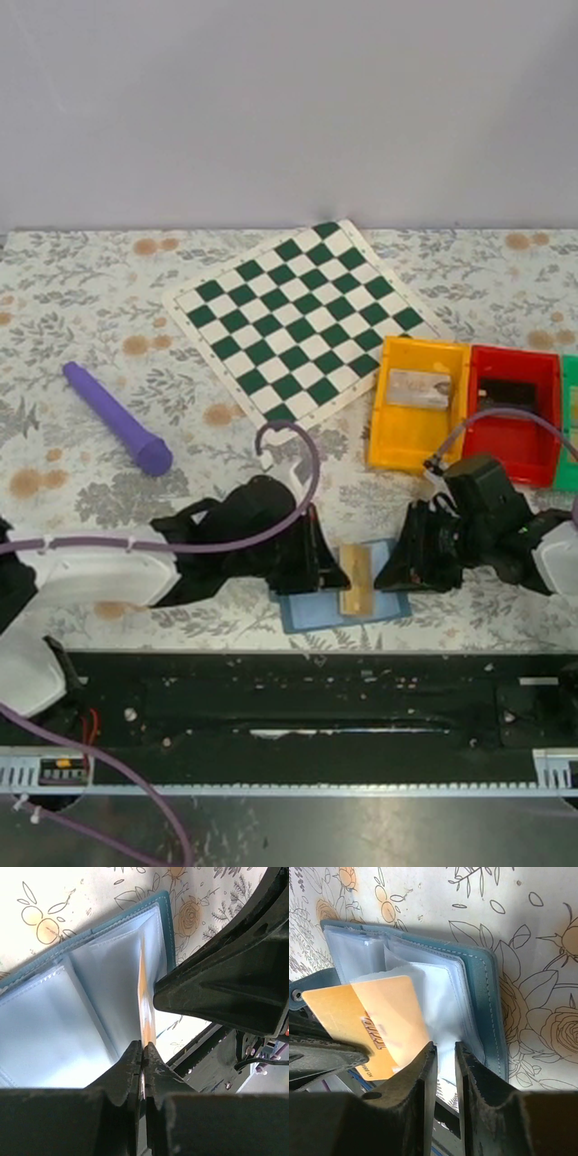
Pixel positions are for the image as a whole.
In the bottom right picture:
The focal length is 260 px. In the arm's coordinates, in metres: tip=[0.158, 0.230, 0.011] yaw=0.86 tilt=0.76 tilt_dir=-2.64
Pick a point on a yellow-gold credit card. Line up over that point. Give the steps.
Yellow-gold credit card: pixel (365, 1020)
Going straight down, the gripper lands at: (446, 1046)
Error right in the image ≈ -0.033 m
Error up in the image ≈ 0.018 m
Image right, in the arm's axes = (cos(yaw), sin(yaw)) = (cos(0.86), sin(0.86)) = (0.652, 0.758)
Image up, in the arm's axes = (-sin(yaw), cos(yaw)) = (-0.758, 0.652)
Move = error right × image right + error up × image up = -0.033 × (0.652, 0.758) + 0.018 × (-0.758, 0.652) = (-0.035, -0.013) m
Goal = tip + move = (0.158, 0.230) + (-0.035, -0.013) = (0.123, 0.217) m
Distance to move = √((-0.035)² + (-0.013)²) = 0.037 m
Lined up before moving (within 0.02 m)? 0.037 ≥ 0.02, so no
